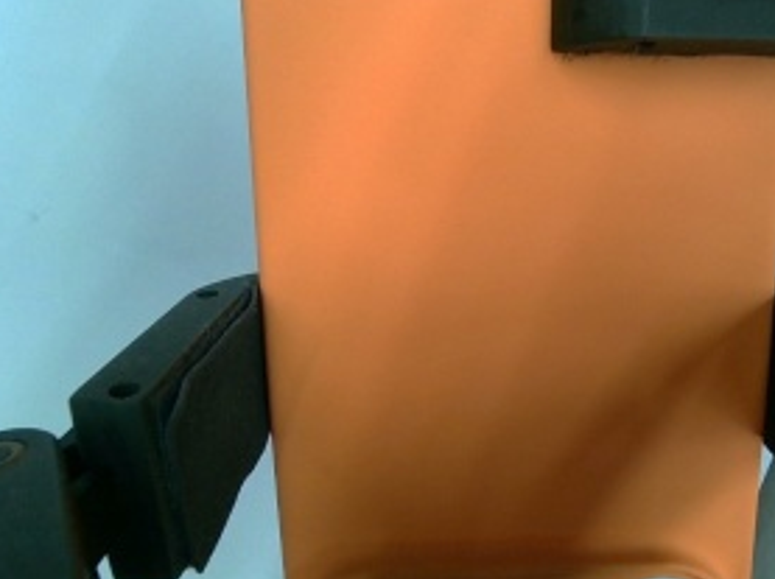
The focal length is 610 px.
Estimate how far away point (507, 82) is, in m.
0.08
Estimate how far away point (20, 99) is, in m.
0.16
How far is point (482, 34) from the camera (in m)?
0.08
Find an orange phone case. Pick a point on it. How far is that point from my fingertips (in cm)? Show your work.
Where the fingertips would meet: pixel (526, 321), depth ~ 11.2 cm
Orange phone case: pixel (510, 323), depth ~ 8.4 cm
Ahead = object depth - fingertip depth = 8.4 - 11.2 = -2.8 cm
Right of the fingertips ~ -0.5 cm
Down from the fingertips ~ 0.0 cm
Distance = sqrt(ahead**2 + right**2 + down**2) = sqrt((-2.8)**2 + (-0.5)**2 + 0.0**2) = 2.8 cm
